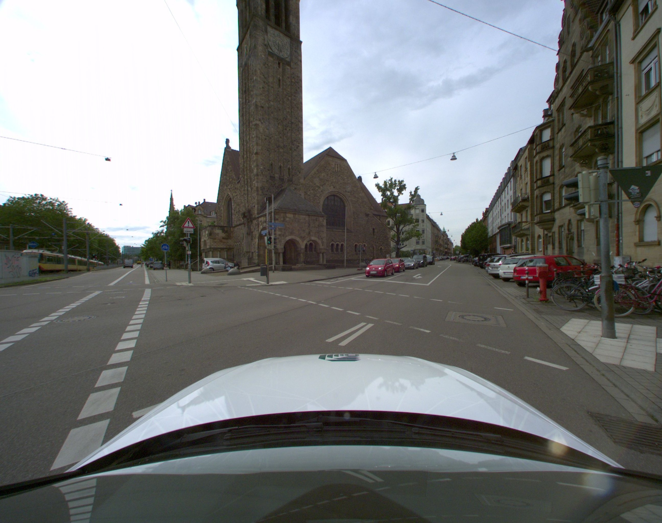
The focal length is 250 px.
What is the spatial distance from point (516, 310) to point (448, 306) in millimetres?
1724

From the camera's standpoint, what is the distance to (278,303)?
8.59 metres

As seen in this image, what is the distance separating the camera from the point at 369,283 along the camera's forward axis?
15.1 meters

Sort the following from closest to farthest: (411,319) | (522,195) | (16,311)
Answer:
(411,319) < (16,311) < (522,195)

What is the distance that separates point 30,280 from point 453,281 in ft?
96.1

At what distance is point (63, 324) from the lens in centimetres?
595

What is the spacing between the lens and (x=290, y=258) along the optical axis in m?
35.1

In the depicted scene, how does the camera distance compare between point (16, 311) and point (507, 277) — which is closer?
point (16, 311)

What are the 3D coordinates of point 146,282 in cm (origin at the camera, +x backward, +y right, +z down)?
(-2003, -1528, 177)

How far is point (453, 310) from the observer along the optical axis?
275 inches

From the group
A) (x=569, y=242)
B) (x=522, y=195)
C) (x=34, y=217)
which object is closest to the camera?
(x=569, y=242)

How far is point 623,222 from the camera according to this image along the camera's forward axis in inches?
556

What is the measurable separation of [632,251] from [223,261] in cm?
3535

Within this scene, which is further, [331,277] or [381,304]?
[331,277]

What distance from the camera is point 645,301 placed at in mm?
5580

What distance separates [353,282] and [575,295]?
1114 cm

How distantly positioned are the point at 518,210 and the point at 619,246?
25.1 metres

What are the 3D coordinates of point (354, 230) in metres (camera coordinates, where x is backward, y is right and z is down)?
(-44.48, 3.42, -5.18)

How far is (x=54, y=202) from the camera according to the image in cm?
7077

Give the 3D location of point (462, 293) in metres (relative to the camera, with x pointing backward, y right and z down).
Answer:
(-10.58, 5.42, 1.39)

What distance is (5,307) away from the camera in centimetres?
839

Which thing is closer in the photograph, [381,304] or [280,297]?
[381,304]

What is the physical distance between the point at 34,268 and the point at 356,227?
3767 cm
